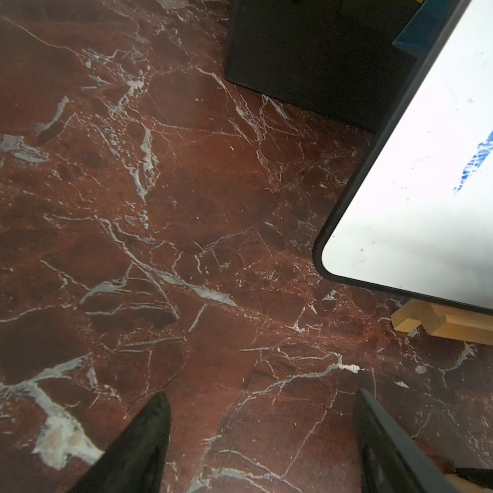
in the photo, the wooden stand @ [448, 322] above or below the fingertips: above
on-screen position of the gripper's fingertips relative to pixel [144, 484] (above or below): above
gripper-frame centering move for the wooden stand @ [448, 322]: 0.138 m to the right; 0.051 m down
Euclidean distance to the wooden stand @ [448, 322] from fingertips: 0.175 m
